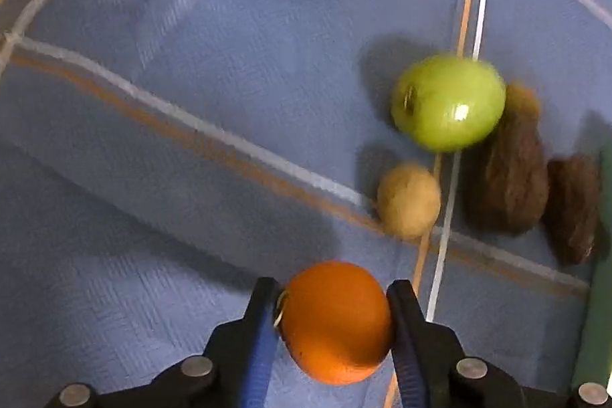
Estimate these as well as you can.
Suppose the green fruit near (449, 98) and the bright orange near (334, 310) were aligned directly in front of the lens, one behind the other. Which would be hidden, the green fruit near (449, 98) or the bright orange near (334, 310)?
the green fruit

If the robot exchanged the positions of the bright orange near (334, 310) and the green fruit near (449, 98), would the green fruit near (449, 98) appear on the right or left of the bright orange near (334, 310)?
left

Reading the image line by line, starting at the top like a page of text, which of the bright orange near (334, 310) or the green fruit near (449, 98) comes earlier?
the green fruit

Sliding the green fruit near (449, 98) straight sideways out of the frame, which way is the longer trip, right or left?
left

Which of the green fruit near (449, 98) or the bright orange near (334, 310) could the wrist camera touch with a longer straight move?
the green fruit

